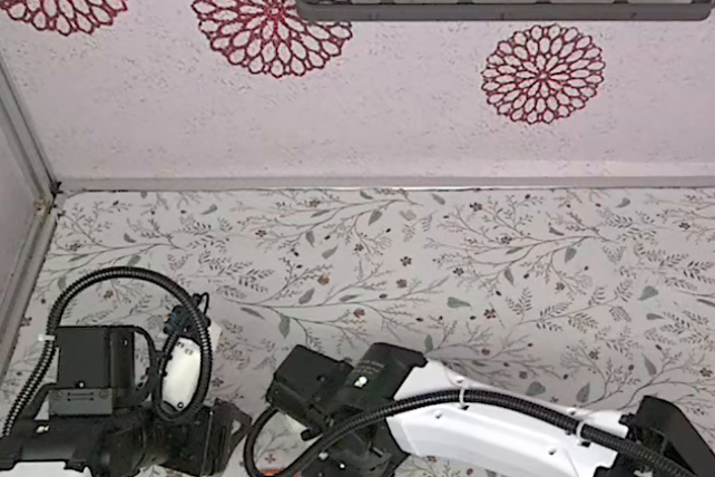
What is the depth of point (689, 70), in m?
1.144
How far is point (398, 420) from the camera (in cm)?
63.0
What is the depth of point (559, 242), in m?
1.173
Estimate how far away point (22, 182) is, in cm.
122.9
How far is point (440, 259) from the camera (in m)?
1.149
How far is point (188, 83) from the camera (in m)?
1.138
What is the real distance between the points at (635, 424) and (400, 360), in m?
0.197
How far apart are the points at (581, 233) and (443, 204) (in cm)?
20.3
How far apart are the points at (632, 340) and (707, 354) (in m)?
0.095
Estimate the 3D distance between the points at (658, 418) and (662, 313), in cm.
56.9
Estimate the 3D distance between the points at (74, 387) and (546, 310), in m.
0.635
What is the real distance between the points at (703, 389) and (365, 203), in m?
0.528
